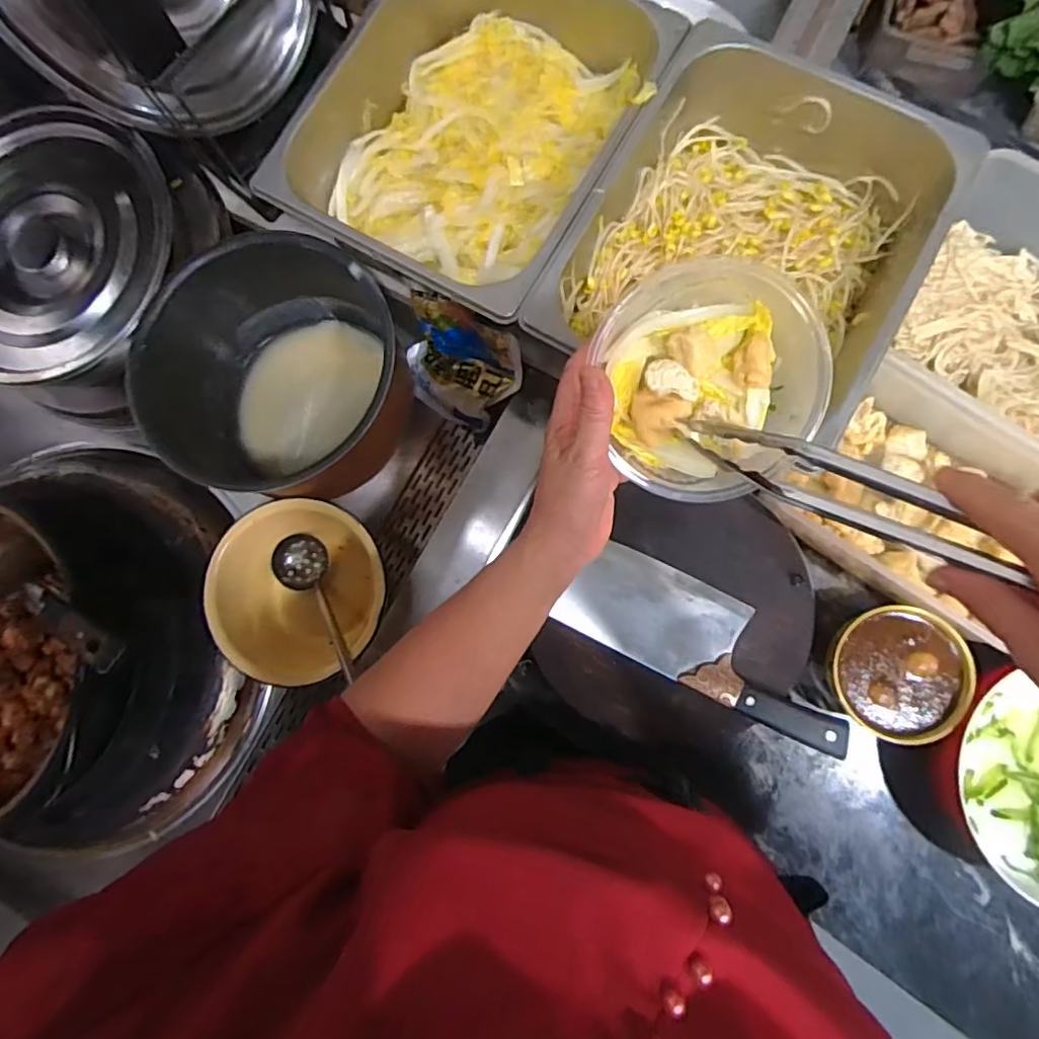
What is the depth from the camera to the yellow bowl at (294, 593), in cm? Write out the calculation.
Edge pixels: (294, 498), (294, 688)
Physical size parallel to the image plane ≈ 18.7 cm
Size in the image = 688 − 498 = 190 px
Focal length ≈ 590 px
Distance from the camera = focal length × physical size ÷ size in the image = 590 × 18.7 ÷ 190 = 58.1 cm
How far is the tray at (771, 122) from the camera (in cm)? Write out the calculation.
Edge pixels: (730, 26), (563, 351)
Physical size parallel to the image plane ≈ 31.3 cm
Size in the image = √((730 − 563)² + (351 − 26)²) = 365 px
Distance from the camera = focal length × physical size ÷ size in the image = 590 × 31.3 ÷ 365 = 50.6 cm
